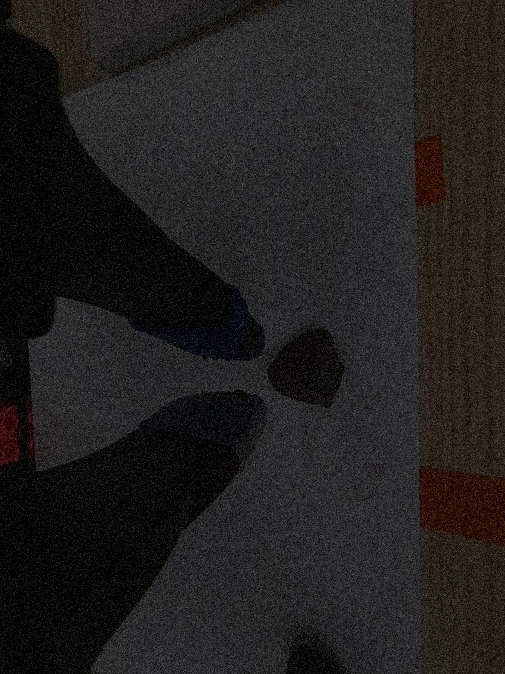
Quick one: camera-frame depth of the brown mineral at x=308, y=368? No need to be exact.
13 cm
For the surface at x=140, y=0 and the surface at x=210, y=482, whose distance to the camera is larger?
the surface at x=140, y=0
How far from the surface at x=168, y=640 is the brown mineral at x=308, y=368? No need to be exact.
16 cm
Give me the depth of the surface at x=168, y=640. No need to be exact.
19 cm
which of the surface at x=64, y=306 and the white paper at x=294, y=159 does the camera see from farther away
the surface at x=64, y=306
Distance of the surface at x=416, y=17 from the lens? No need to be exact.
12 cm
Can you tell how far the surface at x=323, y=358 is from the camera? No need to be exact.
13 cm
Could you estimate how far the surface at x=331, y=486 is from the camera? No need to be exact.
15 cm
